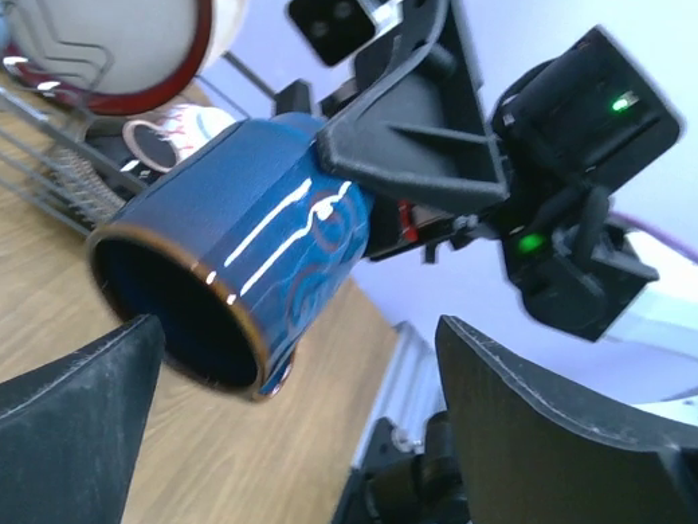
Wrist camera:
Please report the distance between the lens and the surface at (518,39). Report lengths in inches.
Answer: 23.3in
Between the surface at (685,227) and the surface at (287,225), which is further from where the shot was taken?
Answer: the surface at (685,227)
Is the distance from the camera to the surface at (83,390) smaller than the distance from the camera to the surface at (141,116)? Answer yes or no.
Answer: yes
I'm trying to tell which is farther from the camera, the surface at (620,173) or the surface at (403,433).
Answer: the surface at (403,433)
Tell me the distance between the surface at (403,433) and the surface at (685,227). Report lengths in inches.
Answer: 16.0in
Distance from the surface at (83,390) to the surface at (287,225)? Report lengths in inches.
Answer: 2.6in
